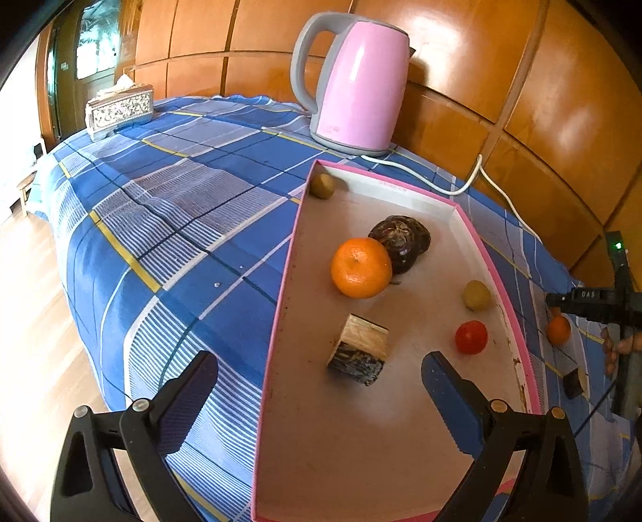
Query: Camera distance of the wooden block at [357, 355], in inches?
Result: 4.5 inches
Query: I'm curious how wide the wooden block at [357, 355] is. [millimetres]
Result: 25 millimetres
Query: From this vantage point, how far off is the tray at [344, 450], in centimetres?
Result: 10.6 centimetres
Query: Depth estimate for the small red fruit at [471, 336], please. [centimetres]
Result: 14.8 centimetres
